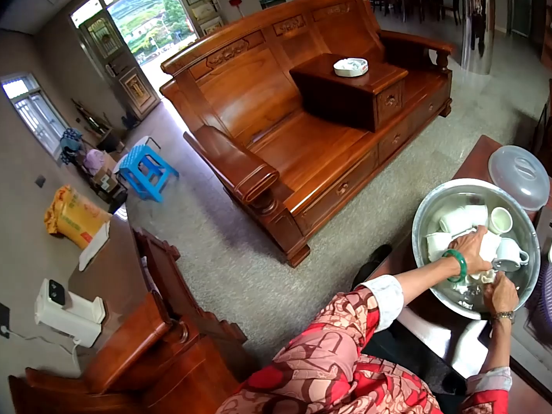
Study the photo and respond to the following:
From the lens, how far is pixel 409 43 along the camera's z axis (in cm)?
122.8

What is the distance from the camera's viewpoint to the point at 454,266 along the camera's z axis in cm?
30.9

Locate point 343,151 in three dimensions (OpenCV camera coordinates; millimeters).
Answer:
(311, -265, 1069)

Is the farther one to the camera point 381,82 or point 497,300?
point 381,82

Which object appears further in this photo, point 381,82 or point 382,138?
point 382,138

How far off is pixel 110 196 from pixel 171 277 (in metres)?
1.819

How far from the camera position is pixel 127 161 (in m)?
1.720

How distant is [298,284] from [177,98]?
111.1 centimetres

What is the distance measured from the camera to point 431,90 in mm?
1130

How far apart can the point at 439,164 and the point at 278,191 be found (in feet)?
3.257

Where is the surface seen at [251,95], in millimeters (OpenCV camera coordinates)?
(-148, -596, 1188)

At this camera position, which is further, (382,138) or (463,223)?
(382,138)

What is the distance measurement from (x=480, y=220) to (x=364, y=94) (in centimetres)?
98.7

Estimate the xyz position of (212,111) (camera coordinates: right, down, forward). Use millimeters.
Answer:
(-339, -493, 1145)

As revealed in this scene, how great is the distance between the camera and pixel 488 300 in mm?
288

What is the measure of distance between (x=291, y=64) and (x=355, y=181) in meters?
0.777

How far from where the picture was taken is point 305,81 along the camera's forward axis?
4.163 ft

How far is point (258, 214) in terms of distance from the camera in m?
0.990

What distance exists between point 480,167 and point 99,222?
7.019 ft

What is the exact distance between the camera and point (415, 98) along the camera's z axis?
1099mm

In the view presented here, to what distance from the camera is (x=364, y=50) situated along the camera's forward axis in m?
1.352

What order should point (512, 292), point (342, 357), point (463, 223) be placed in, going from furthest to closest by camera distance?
point (463, 223)
point (512, 292)
point (342, 357)

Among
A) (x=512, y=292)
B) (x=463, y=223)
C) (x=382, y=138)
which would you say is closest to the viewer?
(x=512, y=292)
